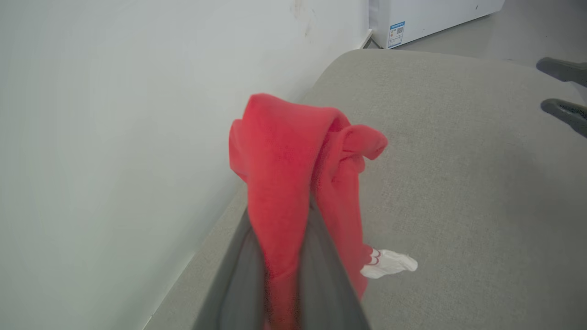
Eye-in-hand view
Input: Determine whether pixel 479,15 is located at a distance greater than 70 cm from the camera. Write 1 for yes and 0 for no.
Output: 1
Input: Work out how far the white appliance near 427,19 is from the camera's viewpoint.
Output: Approximately 109.7 cm.
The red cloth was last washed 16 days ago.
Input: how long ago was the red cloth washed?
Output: 16 days ago
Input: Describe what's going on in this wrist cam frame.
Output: A red cloth hangs bunched up in the middle of the view, over dark gripper fingers coming in from the bottom edge, with a white tag sticking out of its side. Behind it are a plain grey floor and a pale wall. A white boxy object with a label sits at the top, and two dark finger-like tips poke in from the right.
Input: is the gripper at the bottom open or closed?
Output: It looks closed on the red cloth, though the cloth hides the fingertips.
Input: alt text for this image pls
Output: A red cloth with a white tag held in a robot gripper above a grey floor.
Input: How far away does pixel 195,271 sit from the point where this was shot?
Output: Approximately 36.2 cm.
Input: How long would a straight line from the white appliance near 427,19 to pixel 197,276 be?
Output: Approximately 143.4 cm.
